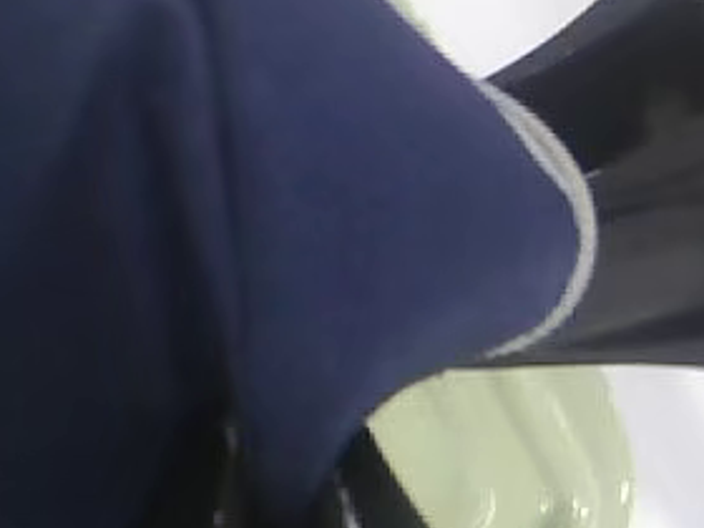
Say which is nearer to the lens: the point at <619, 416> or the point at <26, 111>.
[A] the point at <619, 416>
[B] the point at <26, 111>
B

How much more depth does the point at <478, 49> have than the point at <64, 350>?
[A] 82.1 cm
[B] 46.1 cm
B

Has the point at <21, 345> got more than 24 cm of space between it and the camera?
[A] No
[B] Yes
A

